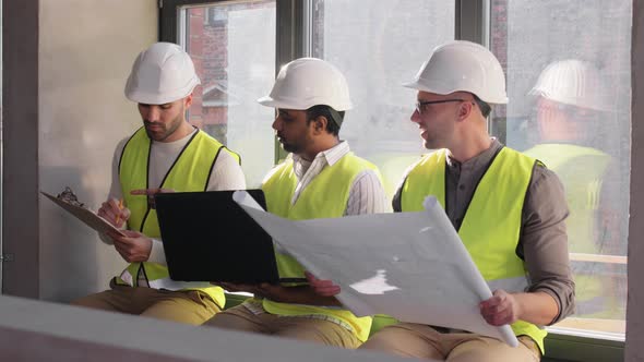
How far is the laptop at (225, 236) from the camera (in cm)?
220.7
